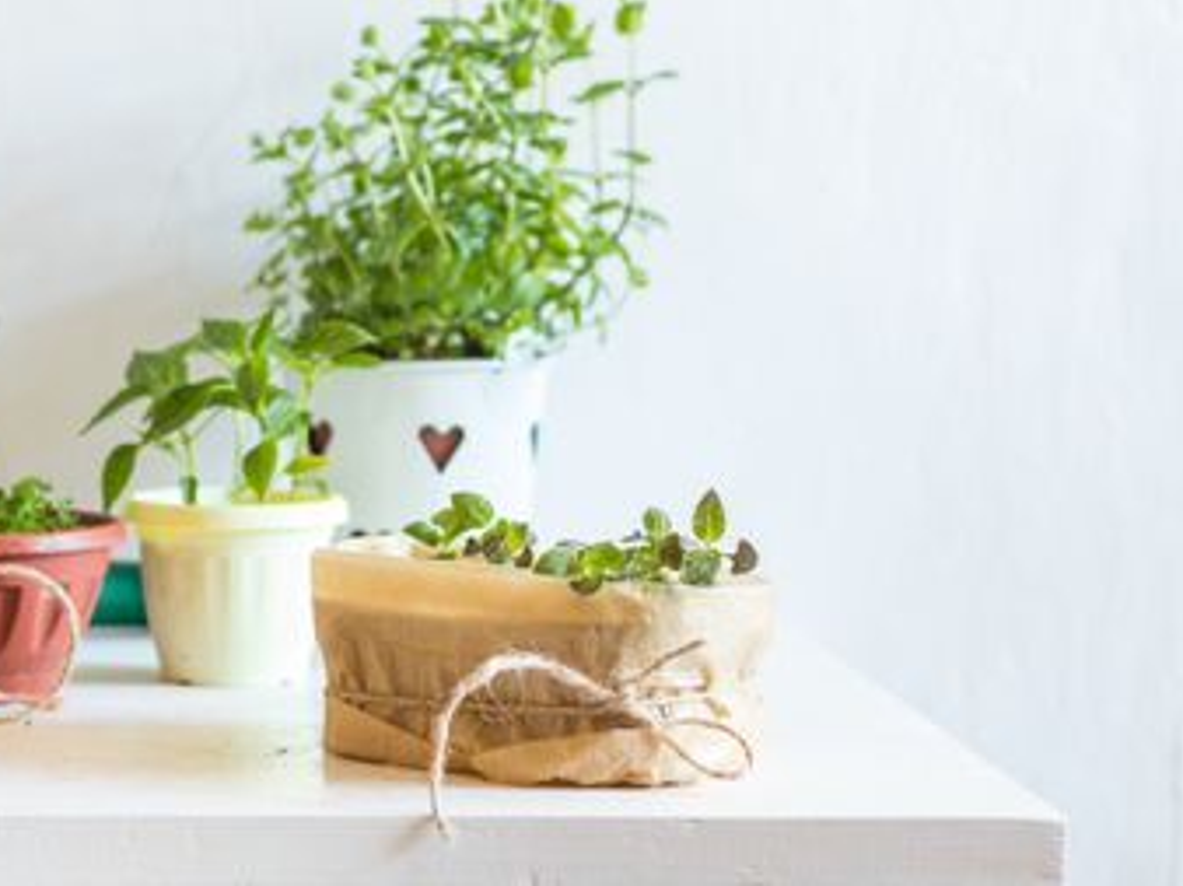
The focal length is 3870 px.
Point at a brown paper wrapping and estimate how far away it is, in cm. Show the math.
Position in the image: (526, 716)
Edges: (323, 649), (754, 684)
Size in the image = √((754 − 323)² + (684 − 649)²) = 432 px
Actual size ≈ 18.1 cm
Depth = focal length × actual size ÷ size in the image = 3870 × 18.1 ÷ 432 = 162.1 cm
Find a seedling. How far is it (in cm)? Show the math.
Position in the image: (593, 558)
Edges: (404, 530), (757, 558)
Size in the image = √((757 − 404)² + (558 − 530)²) = 354 px
Actual size ≈ 15.1 cm
Depth = focal length × actual size ÷ size in the image = 3870 × 15.1 ÷ 354 = 165.1 cm
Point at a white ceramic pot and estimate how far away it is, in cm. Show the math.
Position in the image: (432, 435)
Edges: (316, 450), (540, 421)
Size in the image = √((540 − 316)² + (450 − 421)²) = 226 px
Actual size ≈ 11.4 cm
Depth = focal length × actual size ÷ size in the image = 3870 × 11.4 ÷ 226 = 195.2 cm
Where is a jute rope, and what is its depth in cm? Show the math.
Position in the image: (600, 702)
Edges: (439, 712), (733, 726)
Size in the image = √((733 − 439)² + (726 − 712)²) = 294 px
Actual size ≈ 12.2 cm
Depth = focal length × actual size ÷ size in the image = 3870 × 12.2 ÷ 294 = 160.6 cm
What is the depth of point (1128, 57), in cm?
214.5
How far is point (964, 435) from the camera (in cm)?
215.1
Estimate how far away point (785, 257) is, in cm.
214.5
